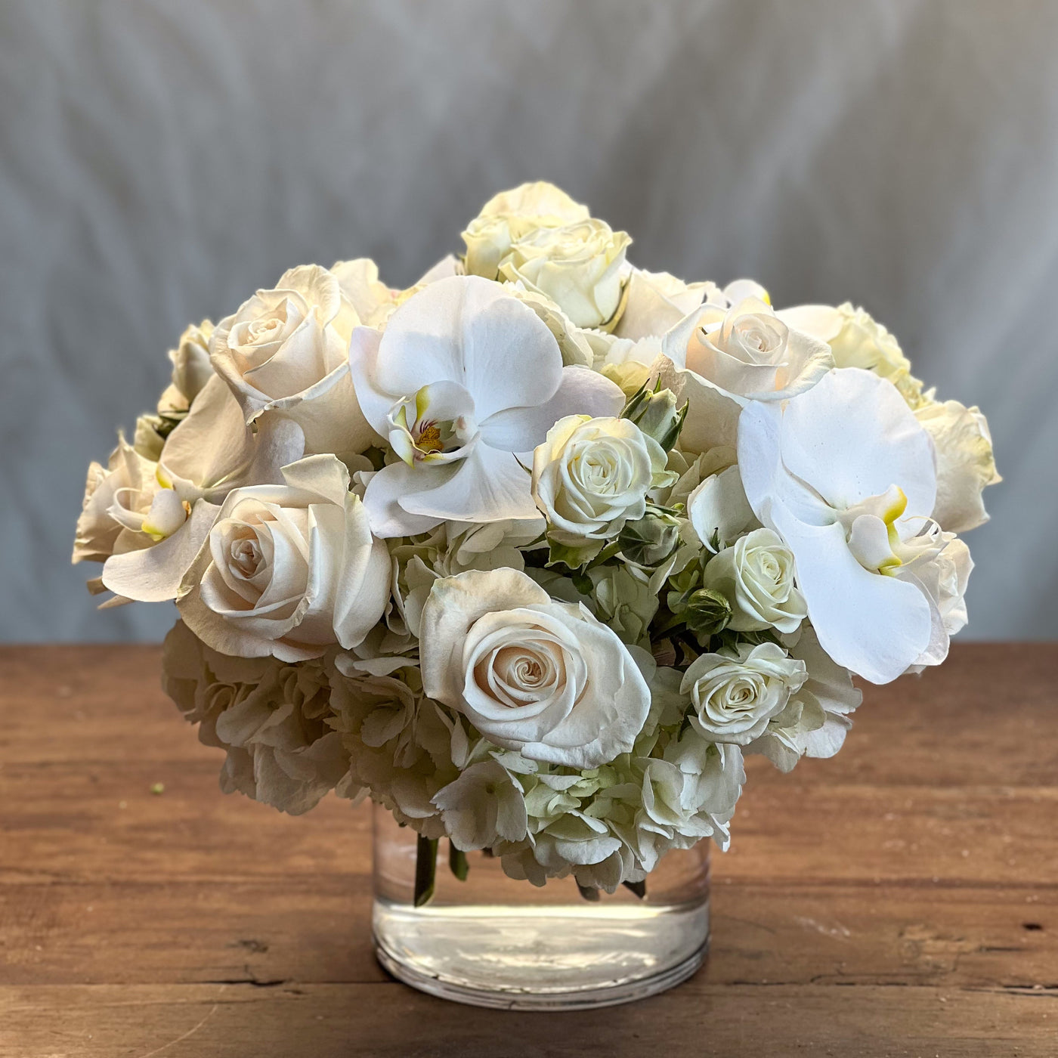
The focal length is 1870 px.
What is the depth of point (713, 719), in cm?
57.1
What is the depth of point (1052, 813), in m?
0.84
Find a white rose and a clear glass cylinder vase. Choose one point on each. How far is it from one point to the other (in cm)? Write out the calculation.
White rose: at (531, 669), depth ≈ 54.2 cm
Clear glass cylinder vase: at (533, 929), depth ≈ 67.7 cm
Offset in the image plane ≈ 10.4 cm
Depth offset = 67.7 − 54.2 = 13.5 cm
Total distance = √(offset in the image plane² + depth offset²) = √(10.4² + 13.5²) = 17.0 cm
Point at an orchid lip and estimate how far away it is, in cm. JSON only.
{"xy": [434, 425], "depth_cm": 58.9}
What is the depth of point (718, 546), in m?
0.58
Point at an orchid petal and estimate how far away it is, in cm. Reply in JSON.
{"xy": [468, 346], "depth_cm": 58.8}
